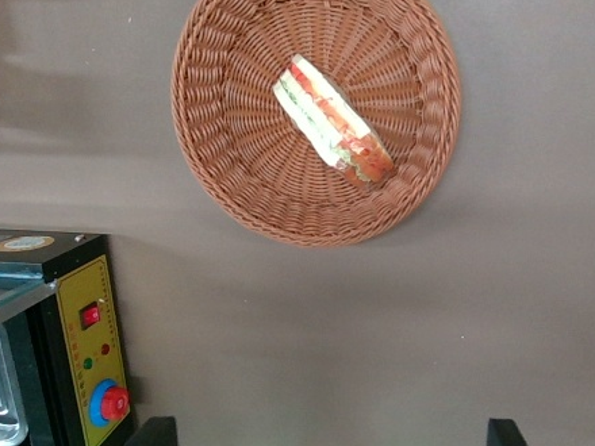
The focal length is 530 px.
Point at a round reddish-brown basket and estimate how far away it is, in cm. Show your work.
Position in the image: (244, 64)
Endpoints: (172, 95), (460, 95)
Span in the image = 460 - 172 = 288 px
Real span ≈ 29.0 cm
Depth = focal length × real span / span in the image = 530 × 29.0 / 288 = 53.4 cm
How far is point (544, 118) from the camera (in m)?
0.556
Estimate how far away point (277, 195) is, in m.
0.596
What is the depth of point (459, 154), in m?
0.578
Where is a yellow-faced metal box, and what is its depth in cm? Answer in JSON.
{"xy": [81, 348], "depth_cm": 60.8}
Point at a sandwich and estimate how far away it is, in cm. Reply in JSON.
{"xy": [336, 125], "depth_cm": 47.2}
